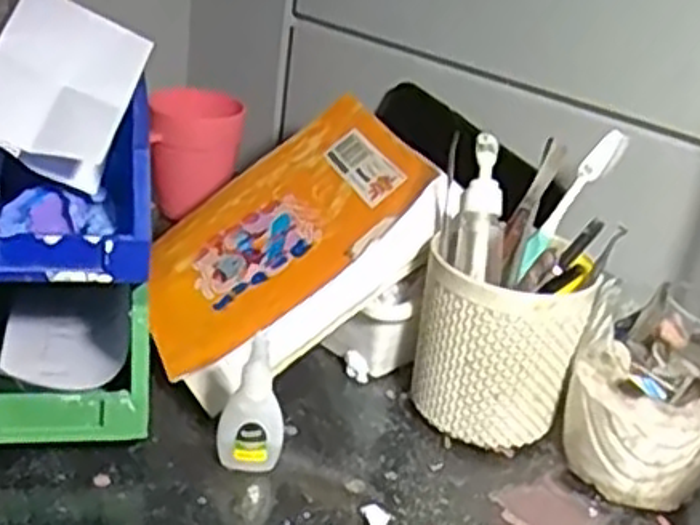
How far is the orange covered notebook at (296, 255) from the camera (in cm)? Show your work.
Opposite edges: (166, 377), (436, 166)
Actual size ≈ 22.7 cm
Apparent size = √((436 − 166)² + (377 − 166)²) = 343 px
Focal length ≈ 930 px
Depth = focal length × actual size / apparent size = 930 × 22.7 / 343 = 61.5 cm
